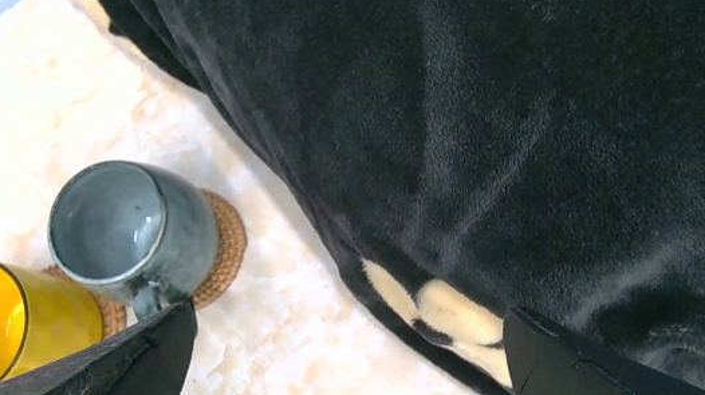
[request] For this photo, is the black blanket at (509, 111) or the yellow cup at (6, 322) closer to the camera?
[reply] black blanket
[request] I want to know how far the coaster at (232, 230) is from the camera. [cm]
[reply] 40
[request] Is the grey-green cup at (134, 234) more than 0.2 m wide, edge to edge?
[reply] Nope
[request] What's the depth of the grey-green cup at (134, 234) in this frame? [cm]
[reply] 40
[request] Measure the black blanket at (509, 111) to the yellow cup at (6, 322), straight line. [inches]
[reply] 16
